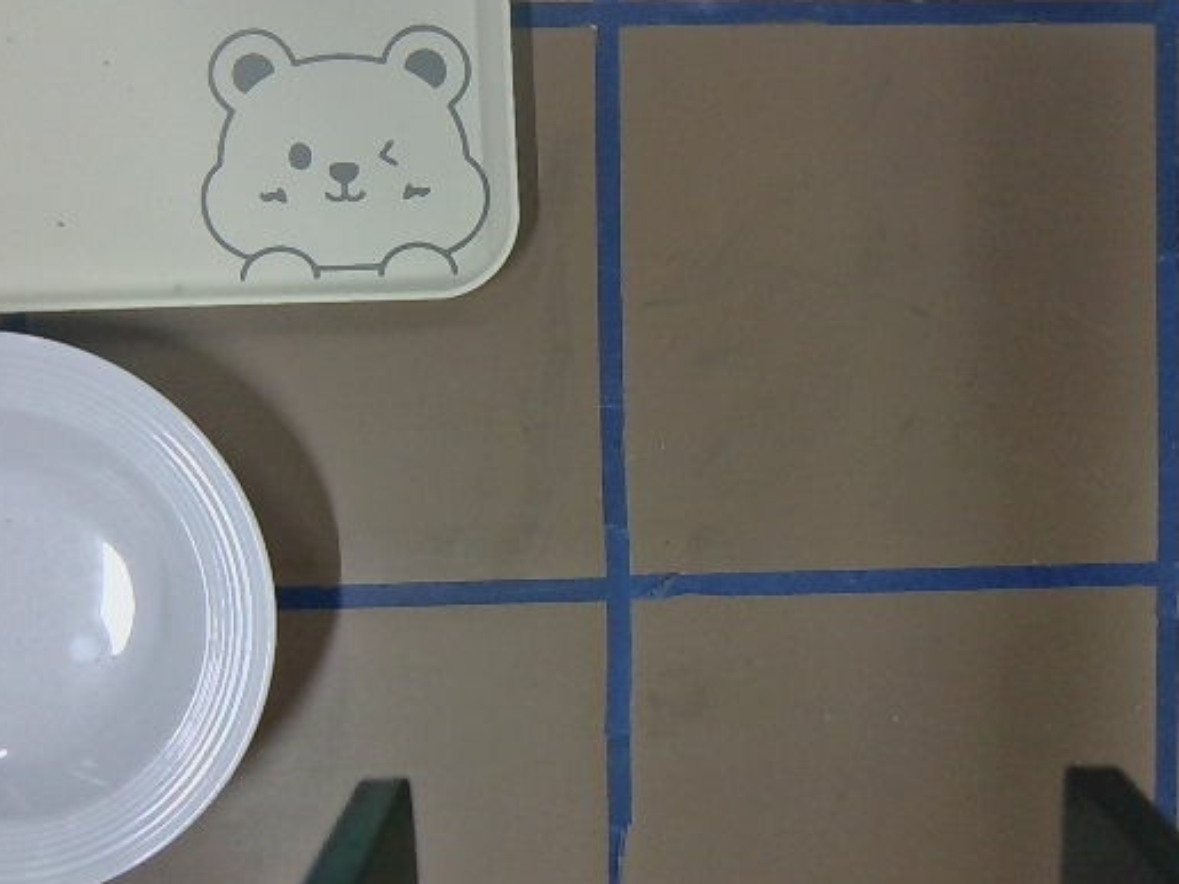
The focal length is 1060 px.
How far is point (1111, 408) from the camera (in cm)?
45.7
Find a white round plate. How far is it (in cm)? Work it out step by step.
Location: (95, 605)
Edge pixels: (95, 358), (95, 882)
Span in the image = 882 - 358 = 524 px
Actual span ≈ 20.8 cm
Depth = focal length * actual span / span in the image = 1060 * 20.8 / 524 = 42.1 cm
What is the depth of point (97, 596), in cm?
43.6
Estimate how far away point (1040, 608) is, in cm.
46.0
